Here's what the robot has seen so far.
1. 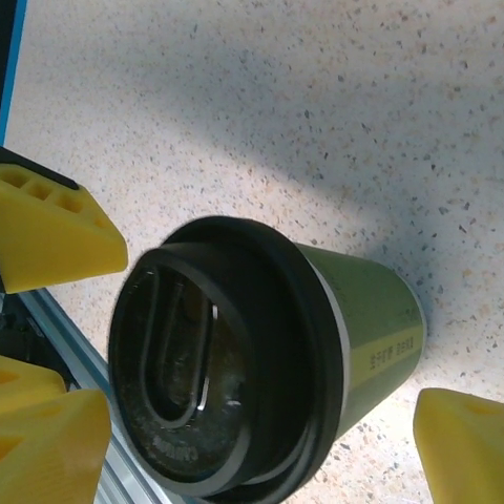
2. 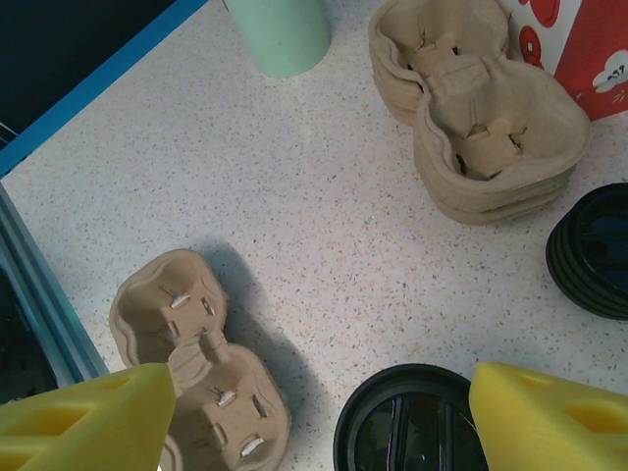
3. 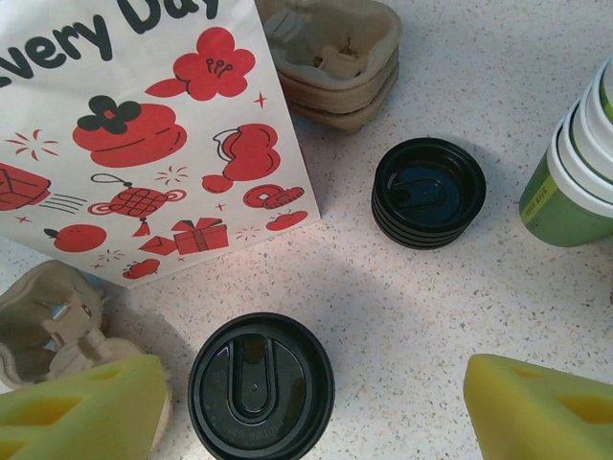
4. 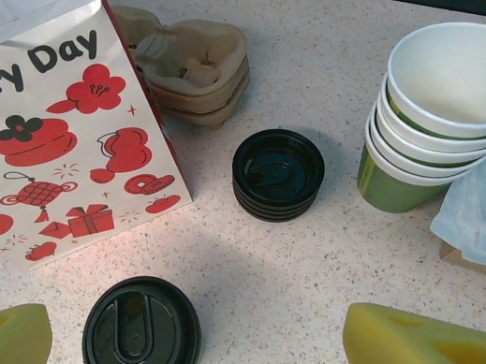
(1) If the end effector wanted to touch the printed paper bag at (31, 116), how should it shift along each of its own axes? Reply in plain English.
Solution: In the end effector's own frame, reaching the printed paper bag at (31, 116) takes a move of 111 mm left, 4 mm up and 175 mm forward.
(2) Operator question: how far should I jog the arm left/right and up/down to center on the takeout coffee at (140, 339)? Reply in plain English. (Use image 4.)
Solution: Getting the TCP in line with the takeout coffee at (140, 339) takes 37 mm left and 140 mm down.
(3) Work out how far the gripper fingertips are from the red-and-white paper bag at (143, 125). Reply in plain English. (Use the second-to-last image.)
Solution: The red-and-white paper bag at (143, 125) is located 171 mm from the end effector's fingertips.
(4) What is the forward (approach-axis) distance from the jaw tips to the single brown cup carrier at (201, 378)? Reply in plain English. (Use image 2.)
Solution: The gripper's remaining advance to be level with the single brown cup carrier at (201, 378) is 157 mm.
